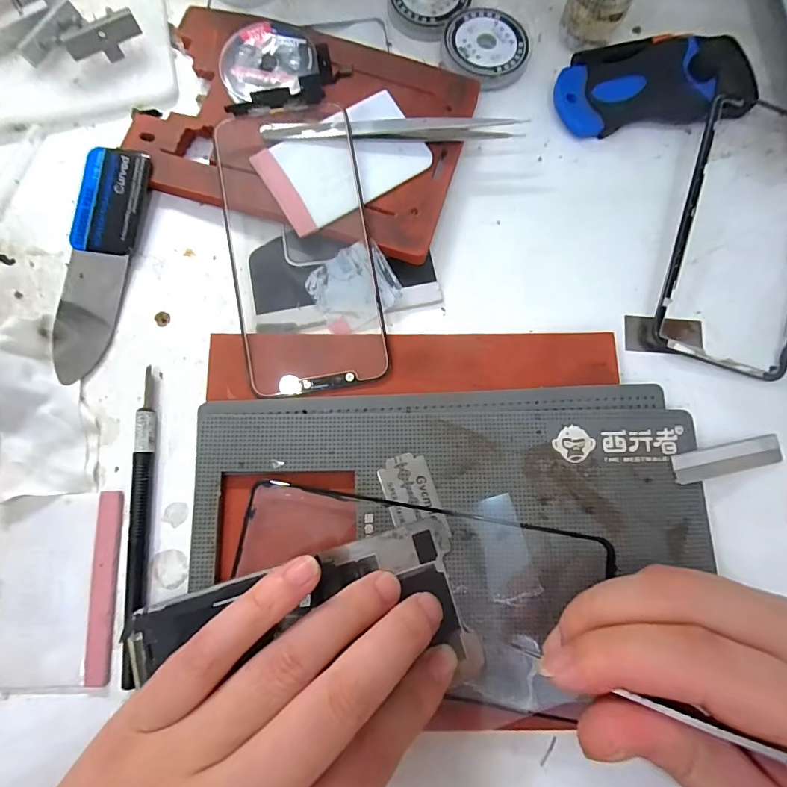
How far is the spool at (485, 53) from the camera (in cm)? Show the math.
Edge pixels: (440, 48), (530, 48)
Physical size across the view ≈ 5.0 cm
Size in pixels = 530 − 440 = 90 px
Focal length ≈ 420 px
Depth = focal length × physical size ÷ size in pixels = 420 × 5.0 ÷ 90 = 23.3 cm
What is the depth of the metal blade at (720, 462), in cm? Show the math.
Edge pixels: (673, 472), (780, 446)
Physical size across the view ≈ 5.1 cm
Size in pixels = √((780 − 673)² + (472 − 446)²) = 110 px
Depth = focal length × physical size ÷ size in pixels = 420 × 5.1 ÷ 110 = 19.5 cm
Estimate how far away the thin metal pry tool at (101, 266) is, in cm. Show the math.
Edge pixels: (121, 149), (69, 385)
Physical size across the view ≈ 12.0 cm
Size in pixels = √((121 − 69)² + (385 − 149)²) = 242 px
Depth = focal length × physical size ÷ size in pixels = 420 × 12.0 ÷ 242 = 20.8 cm
